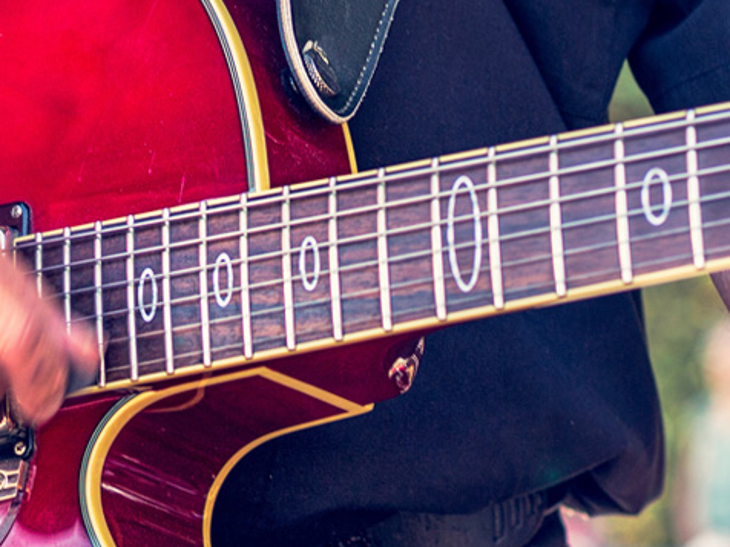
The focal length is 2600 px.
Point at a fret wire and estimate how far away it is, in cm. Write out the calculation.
Pixel: (131, 296)
Endpoints: (129, 215), (135, 379)
Span in pixels = √((135 − 129)² + (379 − 215)²) = 164 px
True span ≈ 5.6 cm
Depth = focal length × true span ÷ span in pixels = 2600 × 5.6 ÷ 164 = 88.8 cm
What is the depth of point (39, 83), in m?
0.93
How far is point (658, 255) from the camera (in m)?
0.82
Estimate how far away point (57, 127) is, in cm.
92.0
